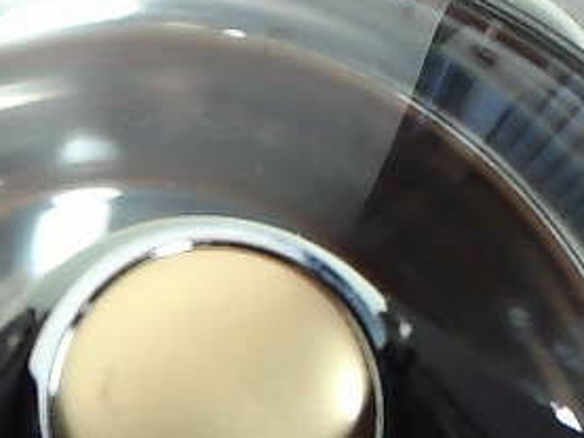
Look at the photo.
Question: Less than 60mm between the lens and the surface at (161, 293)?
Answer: no

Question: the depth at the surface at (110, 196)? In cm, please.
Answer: 20.0cm

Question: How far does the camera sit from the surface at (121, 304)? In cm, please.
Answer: 11.1cm

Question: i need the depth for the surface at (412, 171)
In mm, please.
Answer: 200mm

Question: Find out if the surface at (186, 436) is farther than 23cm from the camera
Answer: no

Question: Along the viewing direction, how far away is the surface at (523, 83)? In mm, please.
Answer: 192mm

